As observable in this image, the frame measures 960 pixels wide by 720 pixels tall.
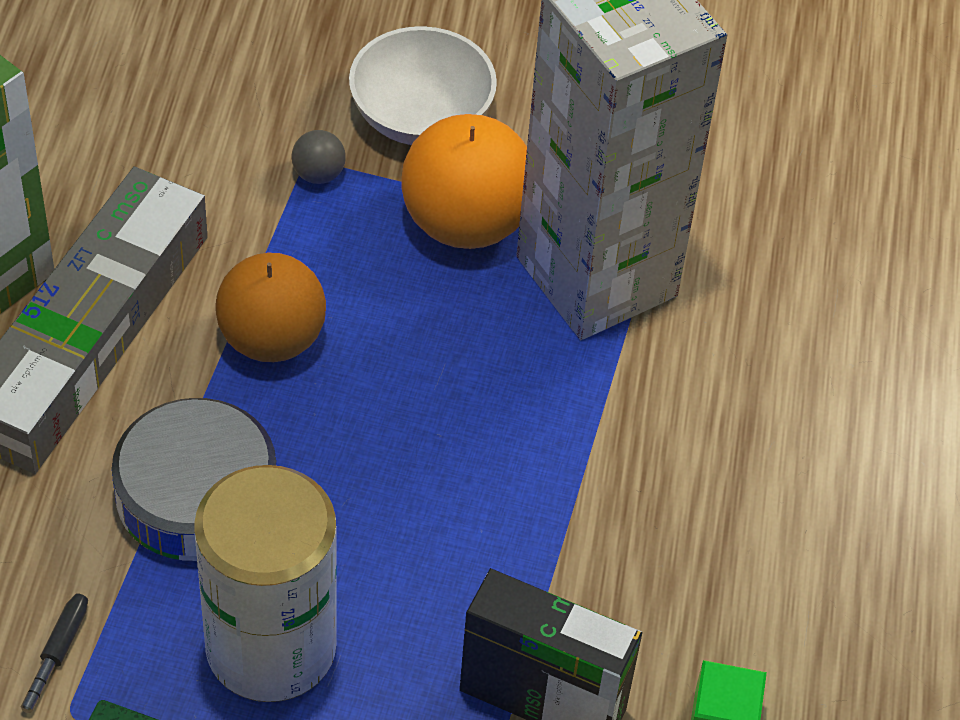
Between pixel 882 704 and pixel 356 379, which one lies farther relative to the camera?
pixel 356 379

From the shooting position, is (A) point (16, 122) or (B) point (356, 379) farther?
(B) point (356, 379)

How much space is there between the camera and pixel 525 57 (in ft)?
4.733

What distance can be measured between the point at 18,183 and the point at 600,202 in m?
0.310

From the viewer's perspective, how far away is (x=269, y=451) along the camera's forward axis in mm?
1220

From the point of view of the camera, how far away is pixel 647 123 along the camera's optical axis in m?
1.186

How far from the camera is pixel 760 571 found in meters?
1.232

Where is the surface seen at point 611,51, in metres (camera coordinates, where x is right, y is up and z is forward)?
(0.065, 0.152, 1.153)

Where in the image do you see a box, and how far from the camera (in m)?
(93, 310), 1.263 m

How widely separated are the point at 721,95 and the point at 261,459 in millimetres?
401

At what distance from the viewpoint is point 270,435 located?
1267mm

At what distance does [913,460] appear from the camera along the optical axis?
1.278m

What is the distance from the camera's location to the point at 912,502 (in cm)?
126.2

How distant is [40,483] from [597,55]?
0.373 metres

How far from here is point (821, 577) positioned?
1231mm

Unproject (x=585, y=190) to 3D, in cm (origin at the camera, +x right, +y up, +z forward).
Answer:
(5.5, 8.9, 122.7)

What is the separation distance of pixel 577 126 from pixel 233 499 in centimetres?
27.0

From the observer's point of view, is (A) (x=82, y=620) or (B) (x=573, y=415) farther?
(B) (x=573, y=415)
